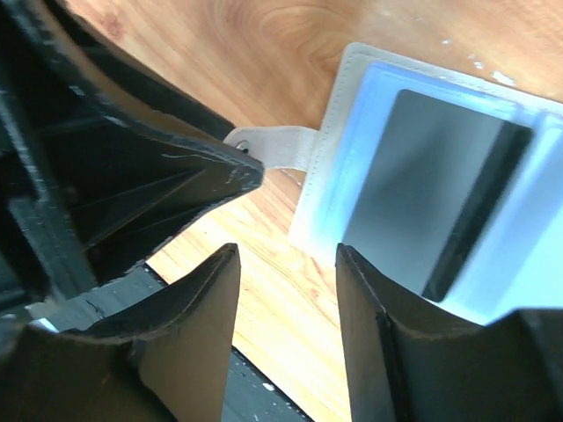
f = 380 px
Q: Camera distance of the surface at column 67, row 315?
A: 29.7 cm
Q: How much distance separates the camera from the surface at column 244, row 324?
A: 23.9 cm
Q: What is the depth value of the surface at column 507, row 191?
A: 15.3 cm
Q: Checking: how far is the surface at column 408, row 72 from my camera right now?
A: 15.4 cm
